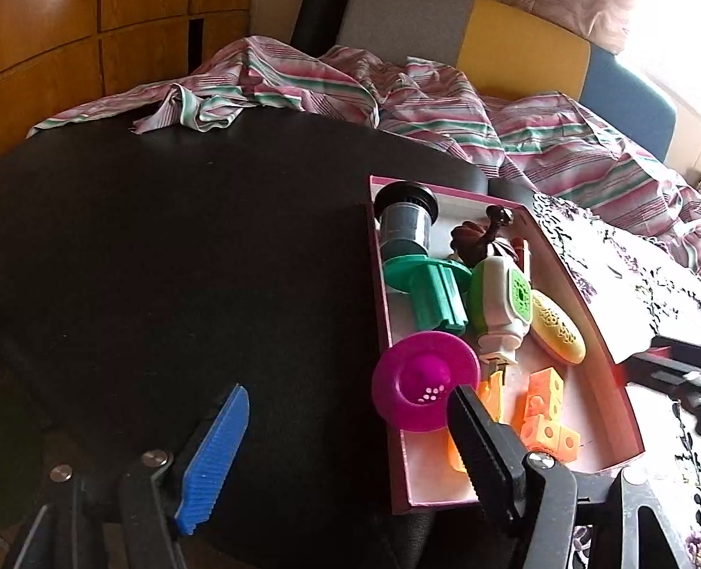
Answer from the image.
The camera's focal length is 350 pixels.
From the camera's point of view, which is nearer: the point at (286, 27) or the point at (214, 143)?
point at (214, 143)
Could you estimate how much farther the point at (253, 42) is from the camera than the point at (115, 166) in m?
0.245
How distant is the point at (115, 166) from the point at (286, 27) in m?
1.147
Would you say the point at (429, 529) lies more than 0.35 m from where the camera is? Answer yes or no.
no
